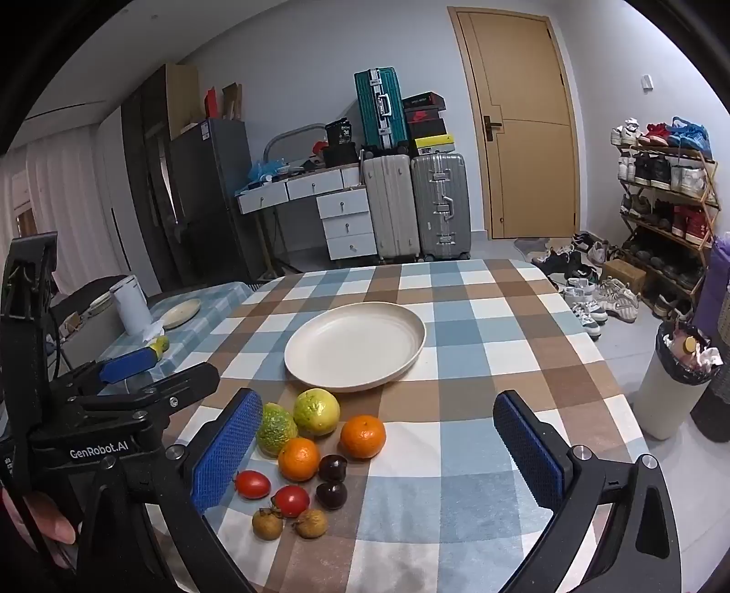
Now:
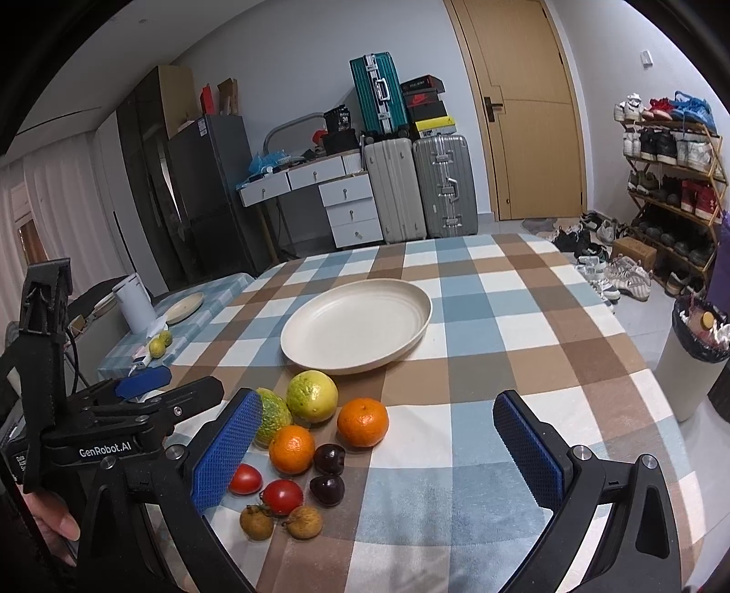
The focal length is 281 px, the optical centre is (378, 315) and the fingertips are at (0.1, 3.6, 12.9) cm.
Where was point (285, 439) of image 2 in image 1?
[295, 450]
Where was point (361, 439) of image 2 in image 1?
[362, 451]
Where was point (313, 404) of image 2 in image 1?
[319, 419]
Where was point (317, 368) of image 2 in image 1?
[321, 386]
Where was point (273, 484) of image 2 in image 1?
[283, 489]
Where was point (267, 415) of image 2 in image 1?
[277, 428]
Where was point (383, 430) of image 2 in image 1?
[381, 443]
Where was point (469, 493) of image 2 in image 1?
[456, 499]
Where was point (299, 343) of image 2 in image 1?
[303, 360]
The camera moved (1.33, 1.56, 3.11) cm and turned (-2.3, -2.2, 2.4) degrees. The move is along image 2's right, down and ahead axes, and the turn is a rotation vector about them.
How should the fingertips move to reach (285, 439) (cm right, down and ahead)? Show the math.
Match in image 1: (295, 450)
Lens distortion: significant, but it mostly cancels in the depth
Without the rotation = (295, 450) rotated by (2.3, 2.2, -2.4) degrees = (313, 438)
Parallax in x = 313 − 285 = 28 px
Pixels from centre = 313 − 378 = -65 px
Depth = (focal length × move right − pixels from centre × move ahead) ÷ parallax = (281 × 1.33 − (-65) × 3.11) ÷ 28 = (373.73 − (-202.15)) ÷ 28 = 575.88 ÷ 28 = 20.6 cm
Right of the camera ≈ -7.6 cm
Down from the camera ≈ 10.1 cm
From the fingertips = (right, down, depth) − fingertips = (-7.6, 10.1, 20.6) − (0.1, 3.6, 12.9) = (-7.7, 6.5, 7.7) cm
Is that point where the fingertips would close? no
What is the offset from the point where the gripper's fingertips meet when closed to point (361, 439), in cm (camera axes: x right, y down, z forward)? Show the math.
Match in image 1: (362, 451)
Lens distortion: small
Without the rotation = (362, 451) rotated by (2.3, 2.2, -2.4) degrees = (378, 438)
Parallax in x = 378 − 361 = 17 px
Pixels from centre = 378 − 378 = 0 px
Depth = (focal length × move right − pixels from centre × move ahead) ÷ parallax = (281 × 1.33 − 0 × 3.11) ÷ 17 = (373.73 − 0) ÷ 17 = 373.73 ÷ 17 = 22.0 cm
Right of the camera ≈ -1.4 cm
Down from the camera ≈ 10.4 cm
From the fingertips = (right, down, depth) − fingertips = (-1.4, 10.4, 22.0) − (0.1, 3.6, 12.9) = (-1.5, 6.8, 9.1) cm
Is that point where the fingertips would close? no
